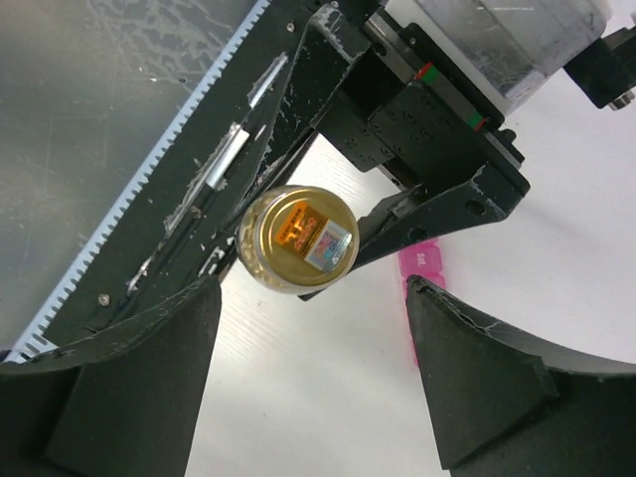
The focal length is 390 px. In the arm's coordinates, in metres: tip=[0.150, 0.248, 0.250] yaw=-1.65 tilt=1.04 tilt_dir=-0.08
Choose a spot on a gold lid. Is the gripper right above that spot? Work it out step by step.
Gold lid: pixel (308, 236)
Going straight down, the gripper lands at: (313, 283)
Error right in the image ≈ -0.001 m
Error up in the image ≈ 0.017 m
Image right, in the arm's axes = (cos(yaw), sin(yaw)) = (cos(-1.65), sin(-1.65)) = (-0.079, -0.997)
Image up, in the arm's axes = (-sin(yaw), cos(yaw)) = (0.997, -0.079)
Move = error right × image right + error up × image up = -0.001 × (-0.079, -0.997) + 0.017 × (0.997, -0.079) = (0.017, 0.000) m
Target = tip + move = (0.150, 0.248) + (0.017, 0.000) = (0.167, 0.248) m
Distance to move = √(0.017² + 0.000²) = 0.017 m
Lined up (within 0.02 m)? 0.017 < 0.02, so yes
